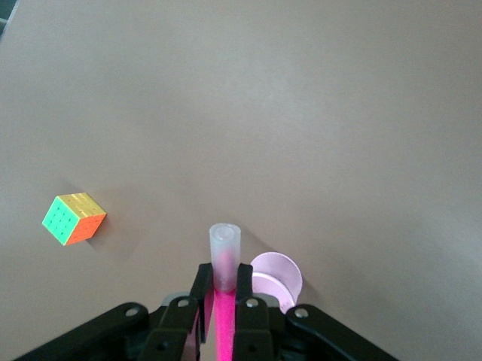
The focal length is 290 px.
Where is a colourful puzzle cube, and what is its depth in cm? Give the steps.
Position in the image: (74, 217)
Opposite edges: (55, 199), (91, 236)
Span in pixels = √((91 - 55)² + (236 - 199)²) = 52 px
Actual span ≈ 8.7 cm
Depth = focal length × actual span / span in pixels = 290 × 8.7 / 52 = 48.5 cm
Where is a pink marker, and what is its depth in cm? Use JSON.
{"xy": [224, 235], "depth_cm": 14.1}
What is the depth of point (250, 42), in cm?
41.7
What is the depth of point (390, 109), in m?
0.370
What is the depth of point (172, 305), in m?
0.117
